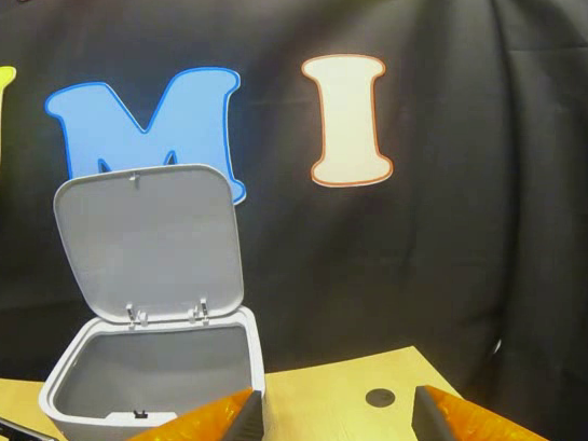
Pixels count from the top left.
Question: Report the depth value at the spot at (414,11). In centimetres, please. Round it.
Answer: 62 centimetres.

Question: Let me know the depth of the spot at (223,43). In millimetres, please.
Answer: 551 millimetres.

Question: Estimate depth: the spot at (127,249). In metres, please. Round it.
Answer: 0.35 metres.

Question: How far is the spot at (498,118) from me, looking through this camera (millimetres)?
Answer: 667 millimetres.

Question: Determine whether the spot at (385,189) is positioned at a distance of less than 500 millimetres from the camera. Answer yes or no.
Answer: No.

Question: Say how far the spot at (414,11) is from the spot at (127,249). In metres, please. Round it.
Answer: 0.78 metres.

